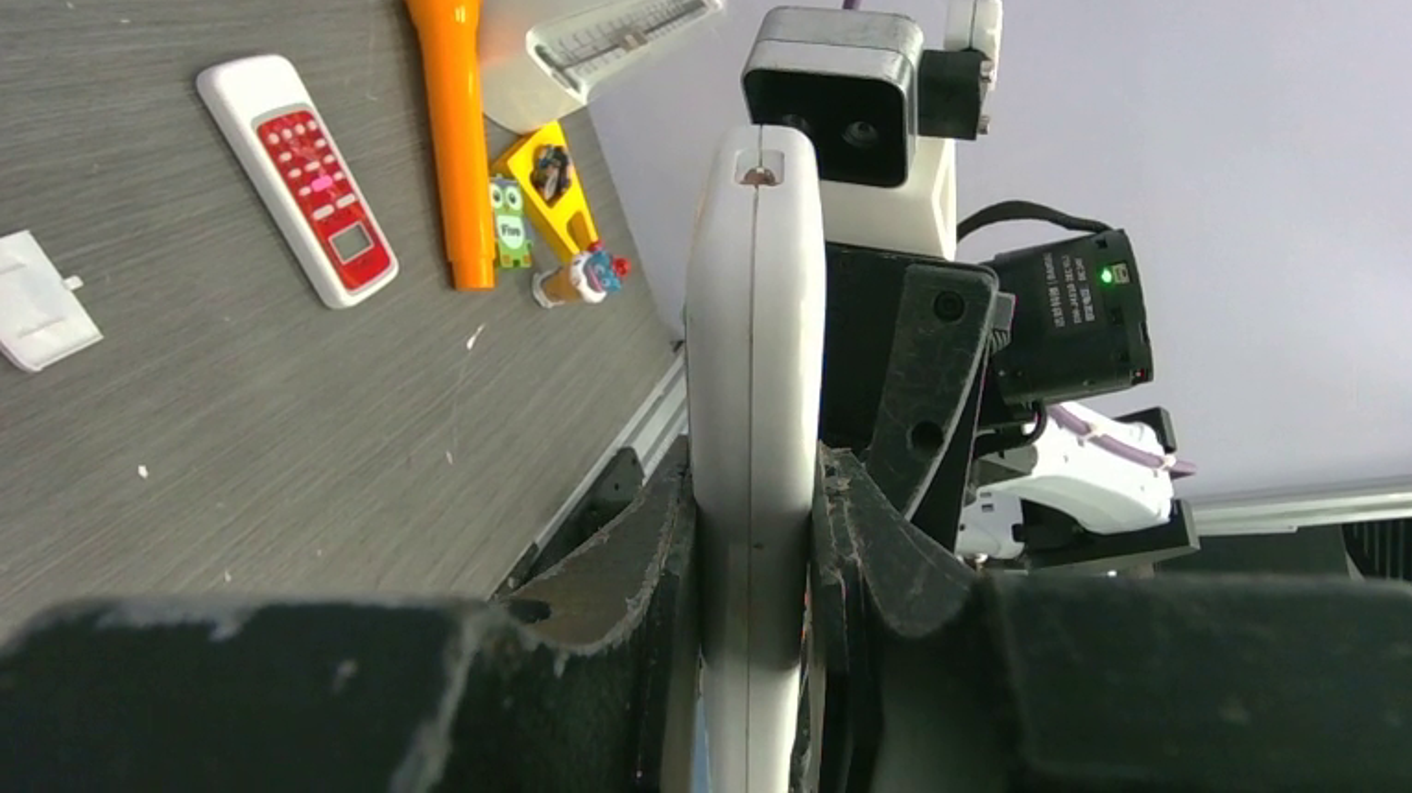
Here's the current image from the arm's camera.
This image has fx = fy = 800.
Operator: Would you mind estimating how wide the white rectangular plastic remote control at (251,87) is?
(A) 229 millimetres (B) 23 millimetres (C) 49 millimetres (D) 106 millimetres
Robot: C
Operator: What's the z-distance of the white rectangular plastic remote control at (251,87) from the camera?
(A) 266 millimetres (B) 175 millimetres (C) 115 millimetres (D) 404 millimetres
Robot: D
